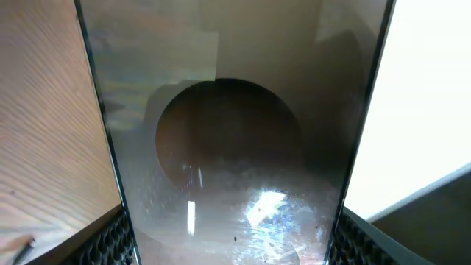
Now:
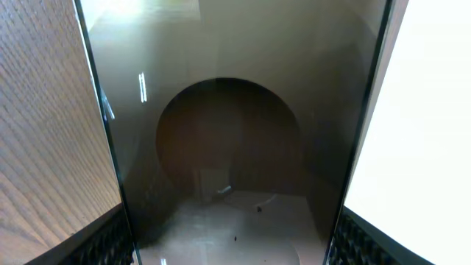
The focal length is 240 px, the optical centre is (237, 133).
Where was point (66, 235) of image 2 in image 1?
[6, 194]
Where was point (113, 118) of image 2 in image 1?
moved
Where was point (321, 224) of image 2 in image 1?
moved
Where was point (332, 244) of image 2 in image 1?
on the gripper
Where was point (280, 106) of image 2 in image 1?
moved
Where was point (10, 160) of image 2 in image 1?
out of view
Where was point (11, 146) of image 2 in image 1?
out of view
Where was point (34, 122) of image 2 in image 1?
out of view
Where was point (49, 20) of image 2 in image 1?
out of view
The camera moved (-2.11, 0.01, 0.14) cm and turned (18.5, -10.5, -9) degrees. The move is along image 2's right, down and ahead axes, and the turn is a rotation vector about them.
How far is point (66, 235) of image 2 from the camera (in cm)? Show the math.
Match in image 1: (6, 194)
Lens distortion: small
With the camera's turn undone = (6, 194) rotated by (-18.5, 10.5, 9) degrees = (48, 235)
Shift in x = 48 - 66 = -18 px
Pixels from centre = 48 - 237 = -189 px
Depth = (focal length * move right - pixels from centre * move ahead) / shift = (240 * (-2.11) - (-189) * 0.14) / (-18) = (-506.4 - (-26.46)) / (-18) = -479.94 / (-18) = 26.7 cm
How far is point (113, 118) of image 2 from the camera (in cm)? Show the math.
Match in image 1: it moved, so can't triangulate
Estimated depth ~ 7.5 cm
